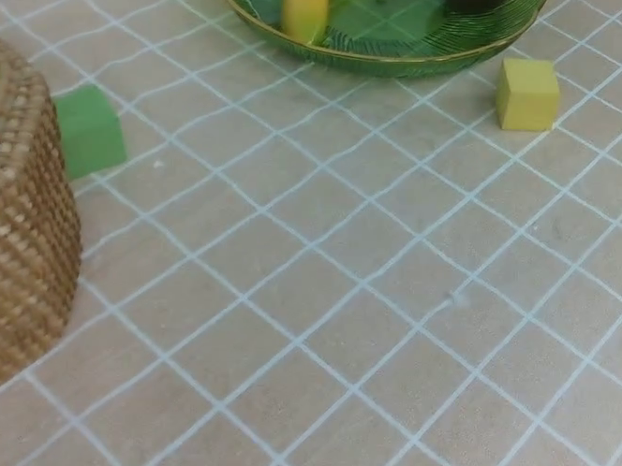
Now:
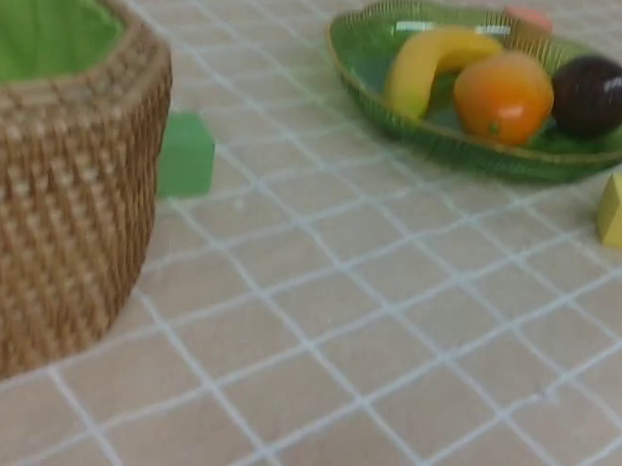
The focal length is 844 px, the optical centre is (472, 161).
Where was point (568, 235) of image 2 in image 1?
[470, 127]
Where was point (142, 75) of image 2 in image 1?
[25, 120]
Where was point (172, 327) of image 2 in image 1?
[120, 308]
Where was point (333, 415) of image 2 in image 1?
[272, 358]
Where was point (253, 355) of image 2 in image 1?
[195, 318]
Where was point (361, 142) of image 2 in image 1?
[264, 66]
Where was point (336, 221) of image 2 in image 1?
[251, 162]
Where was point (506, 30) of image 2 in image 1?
out of view
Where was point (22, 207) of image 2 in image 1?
out of view
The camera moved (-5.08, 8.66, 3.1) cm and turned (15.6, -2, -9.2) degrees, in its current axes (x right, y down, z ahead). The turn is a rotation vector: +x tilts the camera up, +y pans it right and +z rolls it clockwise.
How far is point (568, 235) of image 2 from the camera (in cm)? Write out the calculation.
Same point in image 1: (470, 127)
Lens distortion: small
Without the rotation = (470, 127) rotated by (-15.6, 2, 9.2) degrees = (487, 362)
Parallax in y = 362 − 235 = 127 px
Pixels from centre = 362 − 161 = 201 px
Depth = (focal length × move down − pixels from centre × move ahead) ÷ parallax = (844 × 8.66 − 201 × 3.1) ÷ 127 = (7309.04 − 623.1) ÷ 127 = 6685.94 ÷ 127 = 52.6 cm
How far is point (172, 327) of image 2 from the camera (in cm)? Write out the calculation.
Same point in image 1: (120, 308)
Lens distortion: small
Without the rotation = (120, 308) rotated by (-15.6, 2, 9.2) degrees = (88, 495)
Parallax in y = 495 − 327 = 168 px
Pixels from centre = 495 − 161 = 334 px
Depth = (focal length × move down − pixels from centre × move ahead) ÷ parallax = (844 × 8.66 − 334 × 3.1) ÷ 168 = (7309.04 − 1035.4) ÷ 168 = 6273.64 ÷ 168 = 37.3 cm
